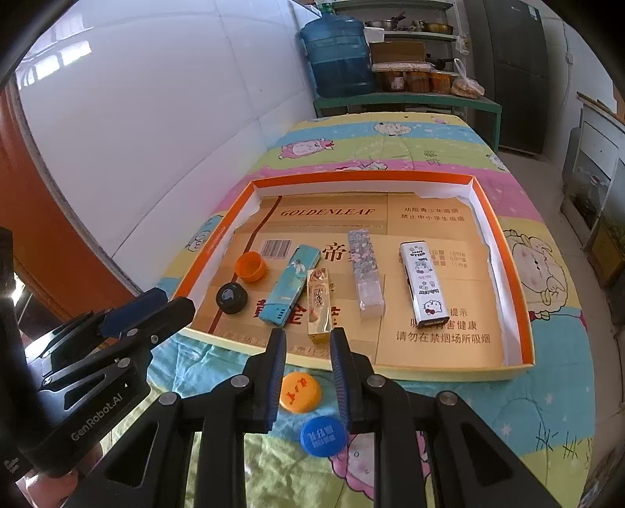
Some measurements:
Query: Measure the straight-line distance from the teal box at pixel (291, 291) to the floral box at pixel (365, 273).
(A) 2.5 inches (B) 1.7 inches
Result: A
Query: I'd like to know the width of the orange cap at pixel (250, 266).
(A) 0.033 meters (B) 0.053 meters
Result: A
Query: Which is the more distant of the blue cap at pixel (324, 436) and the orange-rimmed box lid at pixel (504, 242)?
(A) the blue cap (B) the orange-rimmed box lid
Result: B
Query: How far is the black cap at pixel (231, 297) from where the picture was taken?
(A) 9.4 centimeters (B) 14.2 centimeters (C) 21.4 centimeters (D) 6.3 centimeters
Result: C
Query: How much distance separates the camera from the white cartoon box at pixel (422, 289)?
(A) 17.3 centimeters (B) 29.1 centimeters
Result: A
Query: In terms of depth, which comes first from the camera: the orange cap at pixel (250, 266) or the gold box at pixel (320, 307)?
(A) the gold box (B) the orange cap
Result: A
